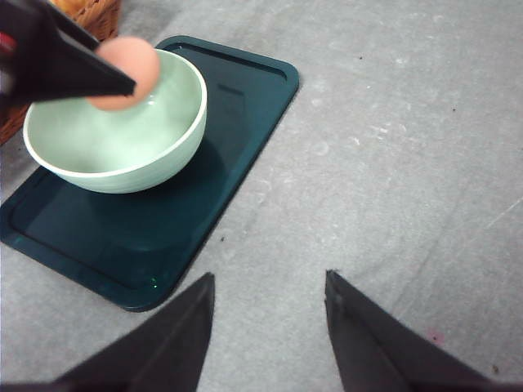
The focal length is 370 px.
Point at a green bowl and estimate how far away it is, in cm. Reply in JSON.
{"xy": [114, 139], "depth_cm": 32.2}
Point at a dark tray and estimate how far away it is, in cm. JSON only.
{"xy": [220, 171], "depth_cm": 31.0}
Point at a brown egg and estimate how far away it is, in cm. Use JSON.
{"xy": [127, 72], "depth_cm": 23.8}
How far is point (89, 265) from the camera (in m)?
0.271
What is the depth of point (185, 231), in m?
0.281
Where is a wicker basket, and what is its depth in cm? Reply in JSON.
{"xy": [91, 14], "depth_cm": 34.6}
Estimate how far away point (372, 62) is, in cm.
37.9
